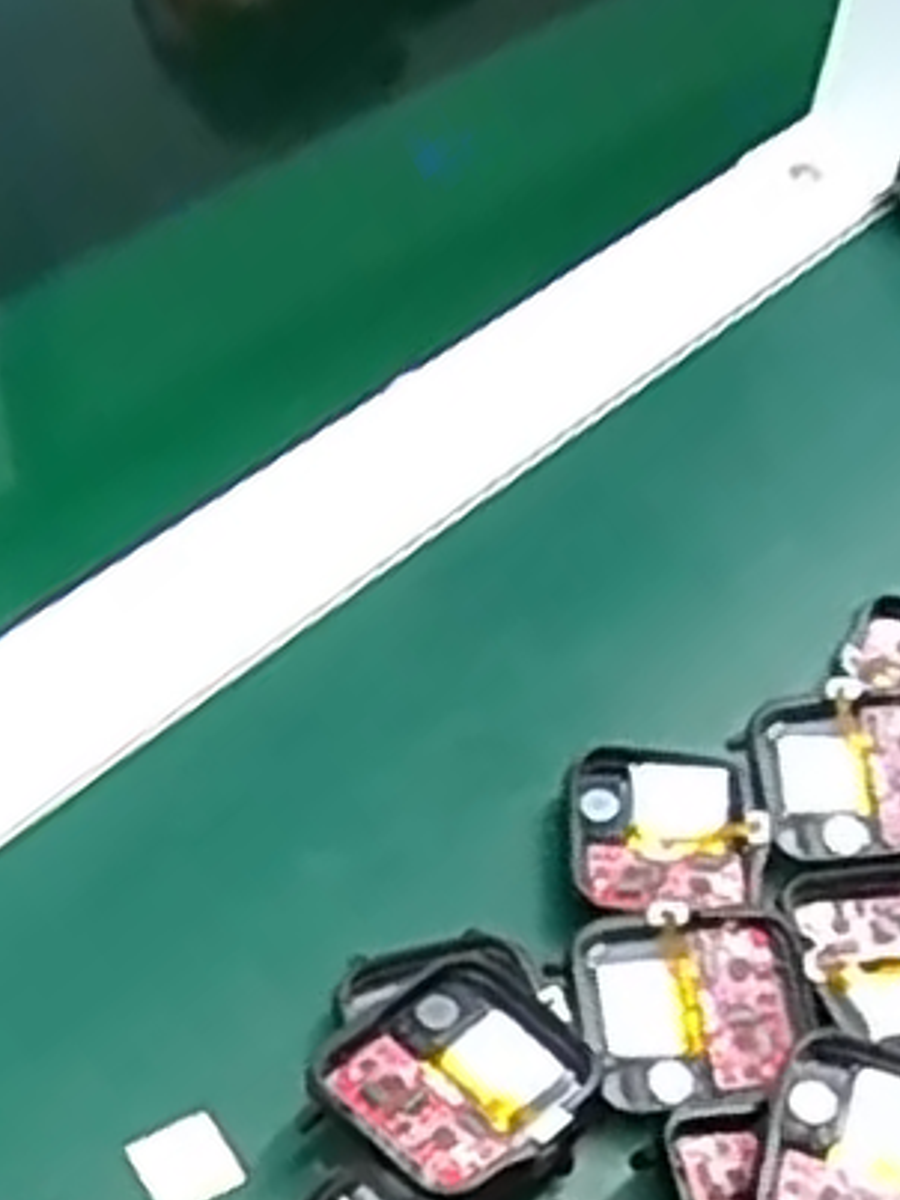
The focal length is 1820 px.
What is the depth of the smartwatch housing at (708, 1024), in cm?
32.4
